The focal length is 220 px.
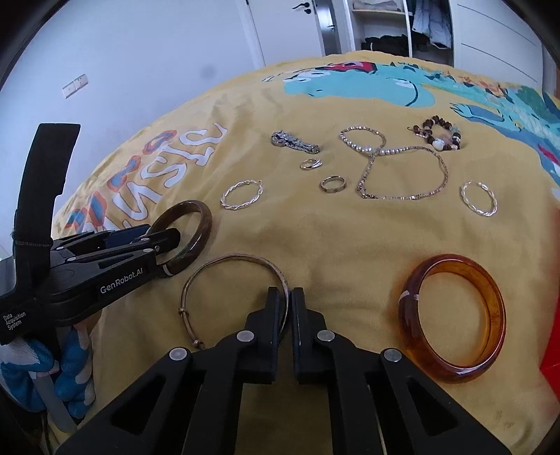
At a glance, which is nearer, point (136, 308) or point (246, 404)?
point (246, 404)

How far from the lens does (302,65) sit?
644 millimetres

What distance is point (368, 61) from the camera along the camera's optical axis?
532mm

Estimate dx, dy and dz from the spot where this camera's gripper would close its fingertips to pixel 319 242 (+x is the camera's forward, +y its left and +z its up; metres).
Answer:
(0.005, -0.020, 0.034)

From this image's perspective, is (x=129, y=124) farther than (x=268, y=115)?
Yes

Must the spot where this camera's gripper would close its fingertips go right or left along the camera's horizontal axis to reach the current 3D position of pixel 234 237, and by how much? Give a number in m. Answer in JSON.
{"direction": "left", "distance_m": 0.037}

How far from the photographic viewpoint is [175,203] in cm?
19.0

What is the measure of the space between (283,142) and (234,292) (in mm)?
176

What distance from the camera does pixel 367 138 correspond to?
0.649 ft

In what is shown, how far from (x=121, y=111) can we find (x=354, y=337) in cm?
163.6

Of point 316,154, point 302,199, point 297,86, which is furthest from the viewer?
point 297,86

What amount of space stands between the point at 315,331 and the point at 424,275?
69 mm

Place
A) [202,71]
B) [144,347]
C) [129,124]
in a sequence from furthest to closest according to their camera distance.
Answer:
[202,71]
[129,124]
[144,347]

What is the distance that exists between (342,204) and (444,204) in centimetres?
8.2

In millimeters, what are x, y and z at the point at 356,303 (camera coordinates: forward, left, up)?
(105, -37, -34)

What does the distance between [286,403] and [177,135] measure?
0.409 meters

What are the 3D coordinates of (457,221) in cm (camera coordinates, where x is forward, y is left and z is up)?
(11.9, -12.5, 1.3)

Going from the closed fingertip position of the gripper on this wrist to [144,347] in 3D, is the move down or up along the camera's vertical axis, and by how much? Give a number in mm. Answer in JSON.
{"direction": "down", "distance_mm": 33}

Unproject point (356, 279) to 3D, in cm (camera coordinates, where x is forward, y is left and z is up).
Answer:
(11.3, -3.9, -2.2)

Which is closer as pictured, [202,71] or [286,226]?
[286,226]

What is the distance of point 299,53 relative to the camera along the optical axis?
1.338m

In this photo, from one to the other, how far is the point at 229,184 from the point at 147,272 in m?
0.113

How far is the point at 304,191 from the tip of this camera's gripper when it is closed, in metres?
0.084

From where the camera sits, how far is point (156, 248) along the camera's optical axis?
14.0 centimetres

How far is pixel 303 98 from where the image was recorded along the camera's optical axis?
0.311 m

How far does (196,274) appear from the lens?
0.135 meters

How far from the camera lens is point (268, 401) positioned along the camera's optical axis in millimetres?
81
